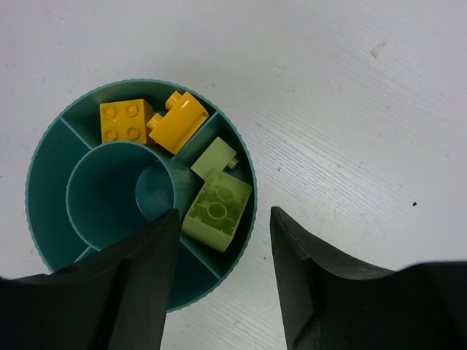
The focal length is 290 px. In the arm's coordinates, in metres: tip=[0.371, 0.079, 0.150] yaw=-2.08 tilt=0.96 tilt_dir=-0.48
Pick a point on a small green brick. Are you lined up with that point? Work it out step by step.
Small green brick: pixel (214, 214)
Spot straight below the gripper: (228, 212)
Error right in the picture ≈ -0.009 m
Error up in the picture ≈ -0.002 m
Picture right, in the arm's axes = (cos(yaw), sin(yaw)) = (cos(-2.08), sin(-2.08)) = (-0.487, -0.873)
Picture up, in the arm's axes = (-sin(yaw), cos(yaw)) = (0.873, -0.487)
Move = error right · picture right + error up · picture up = -0.009 · (-0.487, -0.873) + (-0.002) · (0.873, -0.487) = (0.003, 0.009) m
Goal = tip + move = (0.371, 0.079) + (0.003, 0.009) = (0.374, 0.088) m
Length of the move = √(0.003² + 0.009²) = 0.009 m
Lined up (within 0.02 m)? 0.009 < 0.02, so yes
